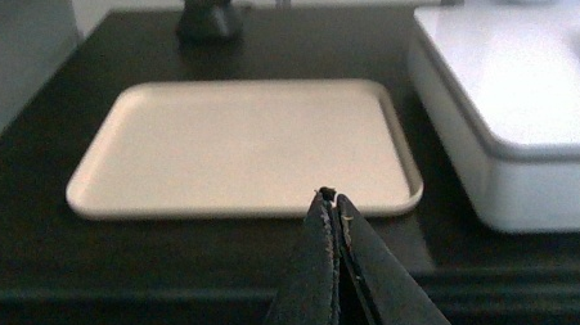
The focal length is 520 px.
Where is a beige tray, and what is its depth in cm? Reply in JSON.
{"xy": [197, 149], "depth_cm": 50.6}
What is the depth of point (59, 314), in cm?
37.8
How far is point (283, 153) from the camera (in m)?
0.494
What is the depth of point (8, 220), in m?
0.424
